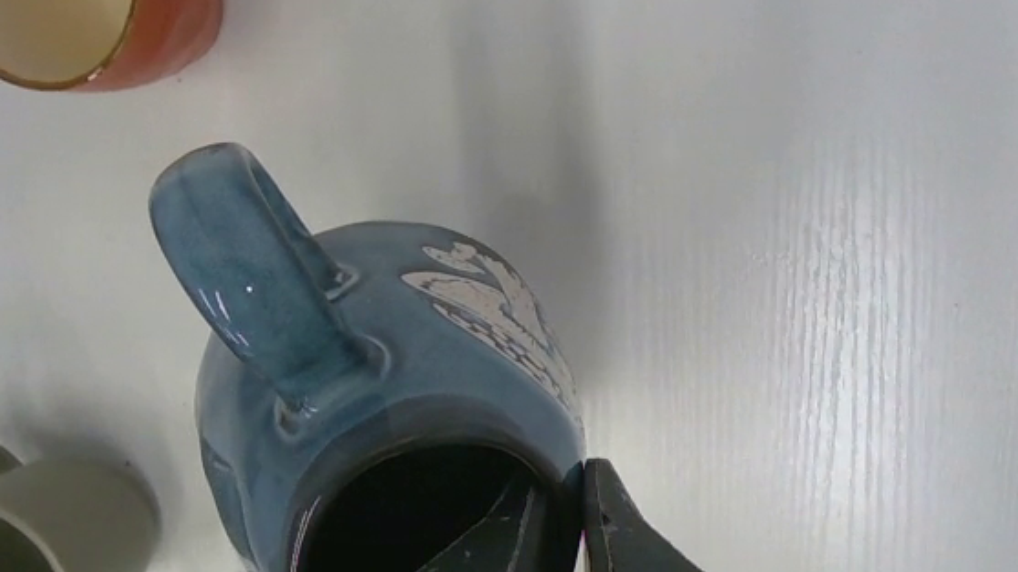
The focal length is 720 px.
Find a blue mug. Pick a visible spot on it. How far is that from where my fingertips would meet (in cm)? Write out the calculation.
Where the fingertips would meet: pixel (566, 472), depth ≈ 14.9 cm
Blue mug: pixel (384, 373), depth ≈ 11.9 cm
Forward = object depth − fingertip depth = 11.9 − 14.9 = -3.0 cm
Right of the fingertips ≈ -3.0 cm
Down from the fingertips ≈ -2.0 cm
Distance = √(forward² + right² + down²) = √((-3.0)² + (-3.0)² + (-2.0)²) = 4.7 cm
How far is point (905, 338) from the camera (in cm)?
23.1
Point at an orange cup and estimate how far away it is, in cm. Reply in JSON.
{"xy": [103, 8], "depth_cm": 22.5}
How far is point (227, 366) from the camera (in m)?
0.131
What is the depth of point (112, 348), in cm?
26.9
